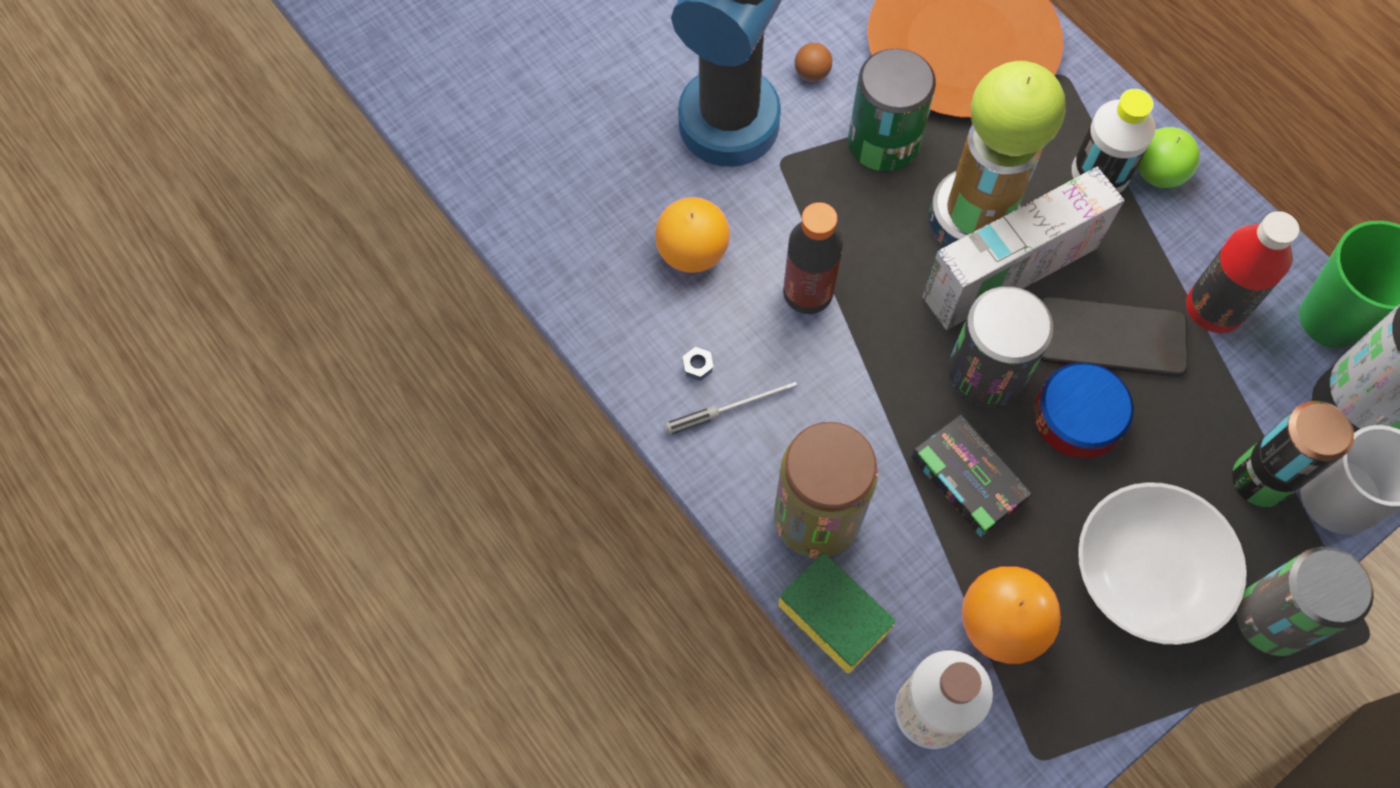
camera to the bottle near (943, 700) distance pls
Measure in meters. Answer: 0.99
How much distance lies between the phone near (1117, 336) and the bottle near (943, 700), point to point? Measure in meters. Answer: 0.43
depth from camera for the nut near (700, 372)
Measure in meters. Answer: 1.22
